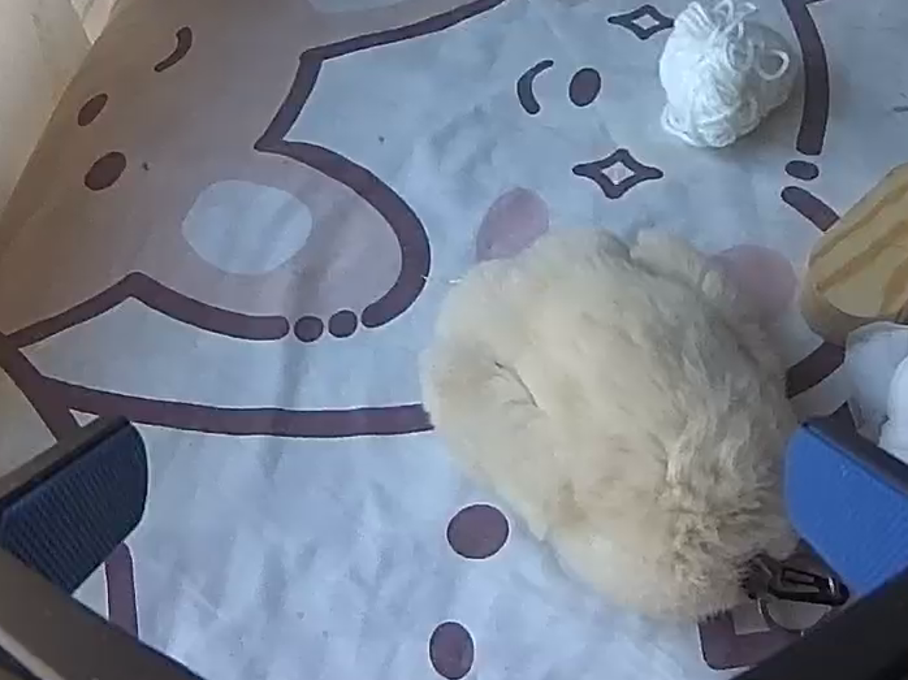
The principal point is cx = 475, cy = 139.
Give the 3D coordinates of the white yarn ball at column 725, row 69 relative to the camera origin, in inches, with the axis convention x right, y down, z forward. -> [4.3, -2.1, 15.6]
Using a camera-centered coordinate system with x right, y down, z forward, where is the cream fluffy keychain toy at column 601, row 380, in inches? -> [1.6, 2.1, 11.0]
